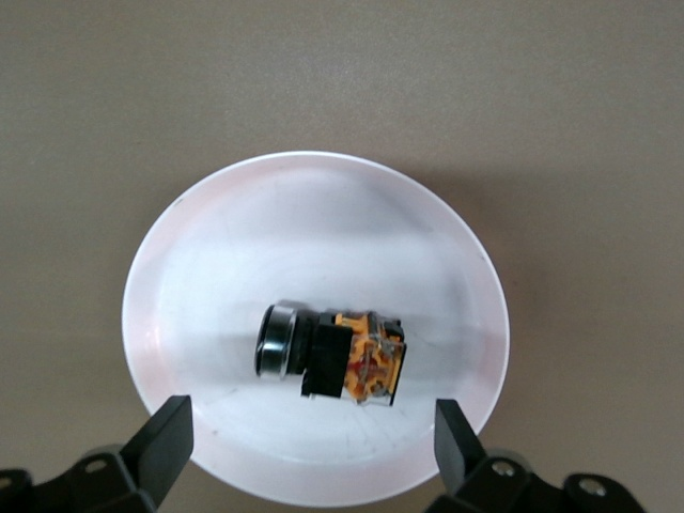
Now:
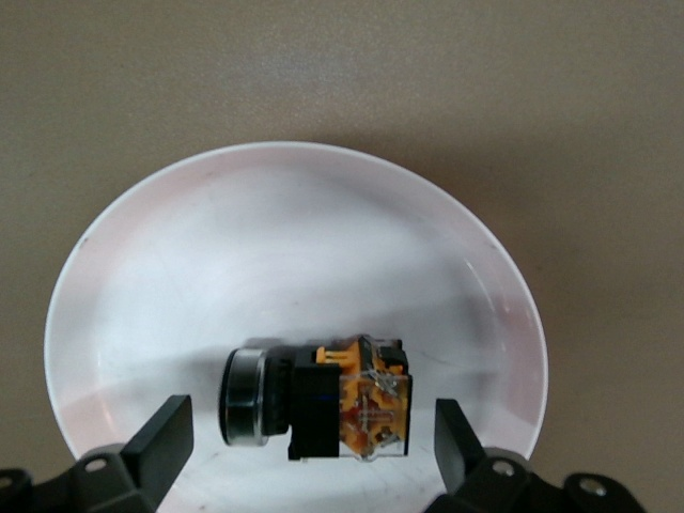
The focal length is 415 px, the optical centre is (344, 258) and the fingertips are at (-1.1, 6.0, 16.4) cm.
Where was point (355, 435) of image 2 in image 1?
[355, 383]
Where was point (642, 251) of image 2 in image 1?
[593, 283]
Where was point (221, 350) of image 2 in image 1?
[258, 305]
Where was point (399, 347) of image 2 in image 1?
[398, 325]
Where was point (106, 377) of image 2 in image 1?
[163, 312]
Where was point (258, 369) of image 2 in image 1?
[290, 322]
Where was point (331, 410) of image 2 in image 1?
[341, 360]
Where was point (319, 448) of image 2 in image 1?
[326, 389]
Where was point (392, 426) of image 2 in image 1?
[385, 381]
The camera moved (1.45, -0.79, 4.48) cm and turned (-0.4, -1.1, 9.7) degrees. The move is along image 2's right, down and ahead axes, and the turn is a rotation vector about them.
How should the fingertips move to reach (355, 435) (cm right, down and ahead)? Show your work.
Match in image 1: (355, 383)
Lens distortion: small
With the camera's turn undone = (355, 383) rotated by (0.4, 1.1, -9.7) degrees = (384, 376)
Disparity in y = 376 − 435 = -59 px
Pixels from centre = 376 − 258 = 118 px
Depth = (focal length × move down − pixels from centre × move ahead) / disparity = (415 × (-0.79) − 118 × 4.48) / (-59) = (-327.85 − 528.64) / (-59) = -856.49 / (-59) = 14.5 cm
Right of the camera = (x − centre x) × depth / focal length = (355 − 344) × 14.5 / 415 = 0.4 cm
Down from the camera = (y − centre y) × depth / focal length = (435 − 258) × 14.5 / 415 = 6.2 cm
Offset = (right, down, depth) − fingertips = (0.4, 6.2, 14.5) − (-1.1, 6.0, 16.4) = (1.5, 0.2, -1.9) cm
Would closing now pinch that exact spot? yes
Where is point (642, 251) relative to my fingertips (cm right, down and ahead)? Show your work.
Match in image 1: (593, 283)
Lens distortion: small
With the camera's turn undone = (593, 283) rotated by (0.4, 1.1, -9.7) degrees = (604, 237)
Disparity in x = 604 − 642 = -38 px
Pixels from centre = 604 − 344 = 260 px
Depth = (focal length × move right − pixels from centre × move ahead) / disparity = (415 × 1.45 − 260 × 4.48) / (-38) = (601.75 − 1164.8) / (-38) = -563.05 / (-38) = 14.8 cm
Right of the camera ≈ 10.8 cm
Down from the camera ≈ -0.2 cm
Offset = (right, down, depth) − fingertips = (10.8, -0.2, 14.8) − (-1.1, 6.0, 16.4) = (11.9, -6.2, -1.6) cm
Would closing now pinch that exact spot? no
